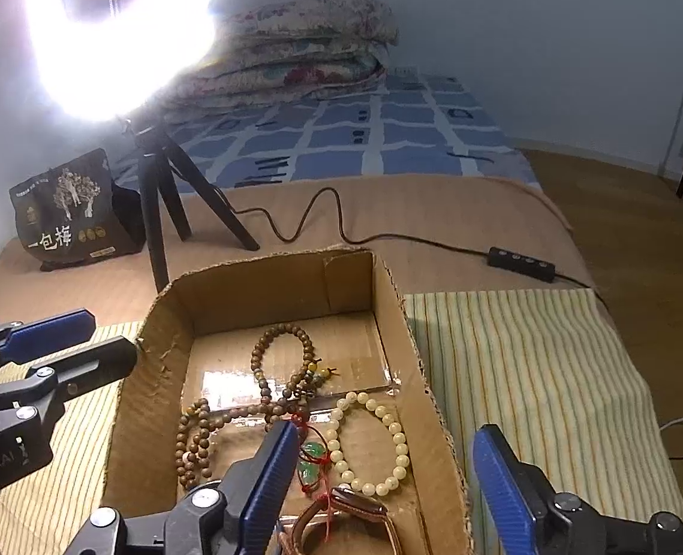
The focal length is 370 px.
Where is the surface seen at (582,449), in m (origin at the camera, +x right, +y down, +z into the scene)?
(0.156, 0.108, 0.183)

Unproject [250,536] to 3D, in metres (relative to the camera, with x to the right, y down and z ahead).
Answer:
(-0.021, 0.054, 0.063)

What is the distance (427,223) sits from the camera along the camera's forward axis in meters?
0.401

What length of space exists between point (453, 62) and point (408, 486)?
59.97 inches

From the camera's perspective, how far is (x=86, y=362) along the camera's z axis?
0.126 m

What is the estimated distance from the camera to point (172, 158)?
0.320 m

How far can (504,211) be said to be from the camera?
16.35 inches

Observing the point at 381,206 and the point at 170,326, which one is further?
the point at 381,206

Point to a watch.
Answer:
(348,536)

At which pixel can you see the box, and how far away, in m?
[432,453], 0.166 m

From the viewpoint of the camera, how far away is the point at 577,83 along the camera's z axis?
3.913 ft

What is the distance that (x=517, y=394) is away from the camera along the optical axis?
221 mm

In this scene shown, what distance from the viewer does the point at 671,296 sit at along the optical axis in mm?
707

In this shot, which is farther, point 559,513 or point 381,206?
point 381,206

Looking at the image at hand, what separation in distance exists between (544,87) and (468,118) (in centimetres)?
84.7

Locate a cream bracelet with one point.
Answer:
(372,447)

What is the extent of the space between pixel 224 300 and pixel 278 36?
0.894 m

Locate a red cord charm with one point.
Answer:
[312, 460]

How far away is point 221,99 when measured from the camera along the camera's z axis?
98.5 cm

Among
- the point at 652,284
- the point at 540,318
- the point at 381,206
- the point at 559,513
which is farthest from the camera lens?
the point at 652,284

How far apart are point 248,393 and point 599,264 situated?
3.214ft
